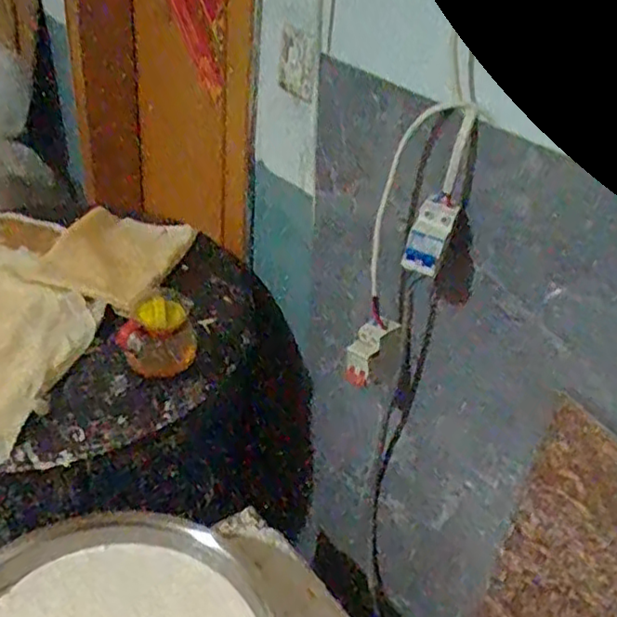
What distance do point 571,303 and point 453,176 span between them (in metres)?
0.166

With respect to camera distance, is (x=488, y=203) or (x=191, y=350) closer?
(x=488, y=203)

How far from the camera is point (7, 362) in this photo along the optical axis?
889 millimetres

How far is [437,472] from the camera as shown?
881mm

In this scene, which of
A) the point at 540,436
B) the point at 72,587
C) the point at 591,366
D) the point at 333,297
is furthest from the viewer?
the point at 333,297

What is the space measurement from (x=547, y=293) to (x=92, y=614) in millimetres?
606

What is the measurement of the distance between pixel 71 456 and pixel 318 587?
0.372m

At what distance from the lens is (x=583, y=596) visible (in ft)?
2.277

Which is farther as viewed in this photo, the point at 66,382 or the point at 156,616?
the point at 66,382

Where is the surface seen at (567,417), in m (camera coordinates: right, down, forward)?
(0.257, 0.108, 0.646)

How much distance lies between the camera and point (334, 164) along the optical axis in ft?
2.844

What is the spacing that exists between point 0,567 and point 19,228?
544 mm

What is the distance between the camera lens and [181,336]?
88.5 cm

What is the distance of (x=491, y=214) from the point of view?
0.651 meters

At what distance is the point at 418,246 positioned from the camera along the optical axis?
64.9cm

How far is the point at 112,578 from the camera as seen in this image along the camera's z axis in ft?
2.537

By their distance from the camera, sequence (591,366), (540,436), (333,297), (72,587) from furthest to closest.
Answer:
(333,297)
(72,587)
(540,436)
(591,366)

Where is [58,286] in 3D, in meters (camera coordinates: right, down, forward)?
(-0.379, -0.033, 0.983)

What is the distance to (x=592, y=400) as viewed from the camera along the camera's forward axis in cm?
60.6

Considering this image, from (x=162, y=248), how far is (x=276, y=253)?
0.203 meters

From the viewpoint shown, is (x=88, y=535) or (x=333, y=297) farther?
(x=333, y=297)

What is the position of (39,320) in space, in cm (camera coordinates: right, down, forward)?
(-38.8, 1.7, 93.9)

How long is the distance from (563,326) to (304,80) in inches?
19.87
